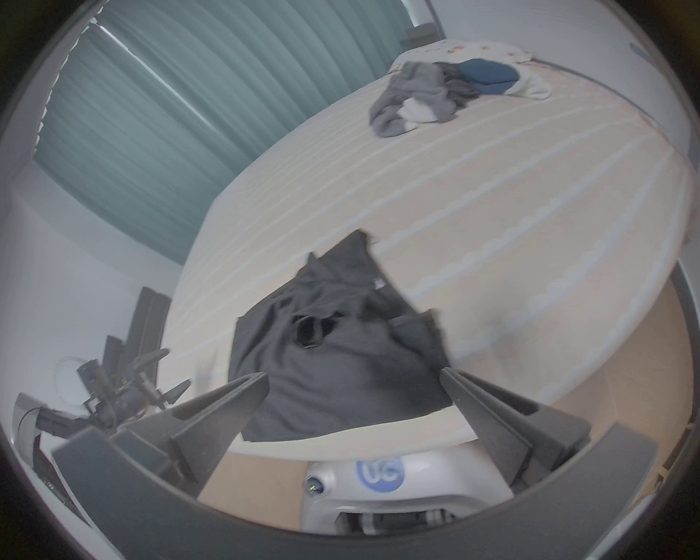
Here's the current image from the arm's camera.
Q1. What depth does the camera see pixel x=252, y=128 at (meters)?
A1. Approximately 1.073 meters.

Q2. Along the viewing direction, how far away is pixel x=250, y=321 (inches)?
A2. Depth: 11.2 inches.

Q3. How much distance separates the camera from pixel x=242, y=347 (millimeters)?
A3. About 254 millimeters from the camera.

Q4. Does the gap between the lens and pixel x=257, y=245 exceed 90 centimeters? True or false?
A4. false

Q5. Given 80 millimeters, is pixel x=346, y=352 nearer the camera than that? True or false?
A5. false

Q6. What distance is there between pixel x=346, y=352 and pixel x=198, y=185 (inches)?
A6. Around 77.0 inches, point to point.

